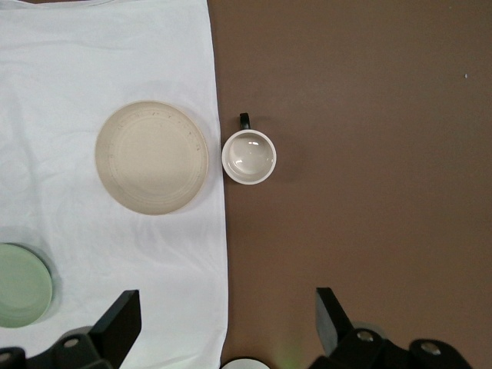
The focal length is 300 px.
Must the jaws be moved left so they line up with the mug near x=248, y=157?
Nope.
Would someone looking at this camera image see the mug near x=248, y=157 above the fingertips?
Yep.
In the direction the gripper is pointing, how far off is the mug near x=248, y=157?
Roughly 0.440 m ahead of the tips.
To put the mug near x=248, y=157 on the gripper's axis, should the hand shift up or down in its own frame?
It's up.
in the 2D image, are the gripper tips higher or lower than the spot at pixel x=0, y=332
In the 2D image, the gripper tips appear higher than the spot at pixel x=0, y=332.
